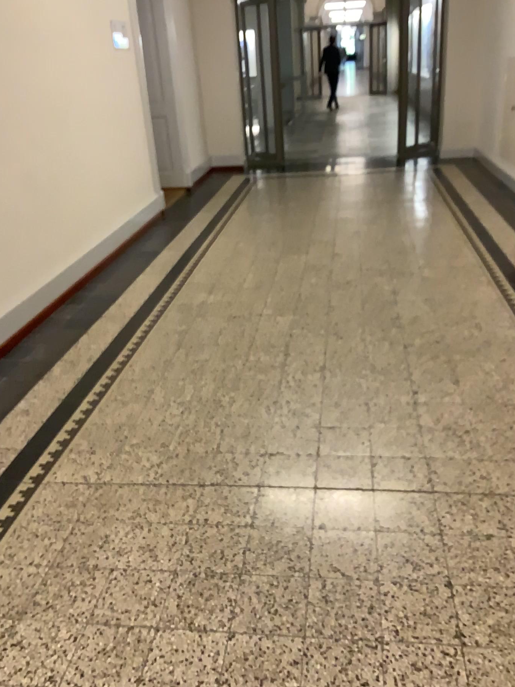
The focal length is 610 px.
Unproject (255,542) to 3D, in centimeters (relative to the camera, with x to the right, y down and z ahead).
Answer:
(-1, 63, 195)

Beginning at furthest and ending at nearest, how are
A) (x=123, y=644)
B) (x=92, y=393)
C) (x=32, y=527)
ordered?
(x=92, y=393), (x=32, y=527), (x=123, y=644)

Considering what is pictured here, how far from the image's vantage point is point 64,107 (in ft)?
13.5

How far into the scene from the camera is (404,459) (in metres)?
2.28

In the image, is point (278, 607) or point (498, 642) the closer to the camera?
point (498, 642)

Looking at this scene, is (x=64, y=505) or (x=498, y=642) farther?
(x=64, y=505)

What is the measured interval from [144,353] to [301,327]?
88 cm

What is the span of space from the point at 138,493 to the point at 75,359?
129cm

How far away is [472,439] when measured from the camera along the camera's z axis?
2367 millimetres

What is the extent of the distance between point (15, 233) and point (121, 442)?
5.45 ft

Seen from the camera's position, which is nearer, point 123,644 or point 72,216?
point 123,644

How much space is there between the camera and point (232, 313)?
3.72 meters

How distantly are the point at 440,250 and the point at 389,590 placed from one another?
3.26 m

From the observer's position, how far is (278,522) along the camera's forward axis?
6.65ft

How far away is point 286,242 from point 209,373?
2211 millimetres

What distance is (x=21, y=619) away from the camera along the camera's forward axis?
1.75 metres

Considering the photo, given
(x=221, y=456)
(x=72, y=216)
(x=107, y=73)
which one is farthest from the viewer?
(x=107, y=73)

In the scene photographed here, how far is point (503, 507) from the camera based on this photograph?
2006 mm

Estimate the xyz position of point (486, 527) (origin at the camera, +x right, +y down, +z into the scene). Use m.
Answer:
(0.72, 0.58, 1.93)

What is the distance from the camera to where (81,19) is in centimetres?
447

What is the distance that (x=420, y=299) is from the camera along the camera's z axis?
3719 mm

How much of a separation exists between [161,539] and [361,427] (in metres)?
0.94

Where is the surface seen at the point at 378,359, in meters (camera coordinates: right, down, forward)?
(0.60, 0.08, 3.04)
